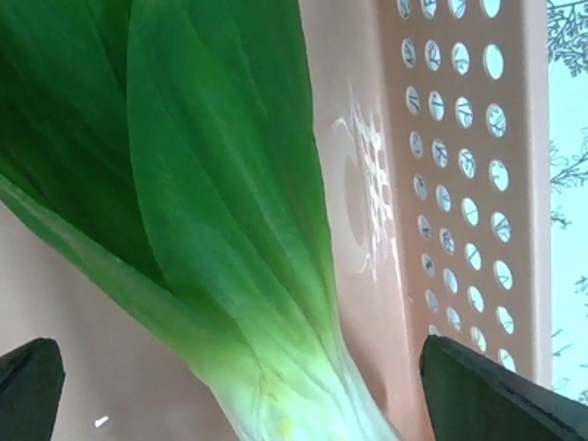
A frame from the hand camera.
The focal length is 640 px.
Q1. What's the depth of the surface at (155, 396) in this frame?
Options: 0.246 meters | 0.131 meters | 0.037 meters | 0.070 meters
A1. 0.246 meters

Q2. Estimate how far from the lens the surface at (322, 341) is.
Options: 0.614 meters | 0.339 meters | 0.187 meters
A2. 0.187 meters

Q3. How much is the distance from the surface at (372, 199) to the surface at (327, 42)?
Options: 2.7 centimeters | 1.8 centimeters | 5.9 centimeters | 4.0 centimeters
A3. 5.9 centimeters

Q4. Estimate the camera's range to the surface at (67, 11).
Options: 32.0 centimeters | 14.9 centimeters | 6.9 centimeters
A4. 14.9 centimeters

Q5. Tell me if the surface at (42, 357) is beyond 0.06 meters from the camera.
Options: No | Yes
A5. Yes

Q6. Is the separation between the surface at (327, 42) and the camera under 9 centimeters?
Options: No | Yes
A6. No

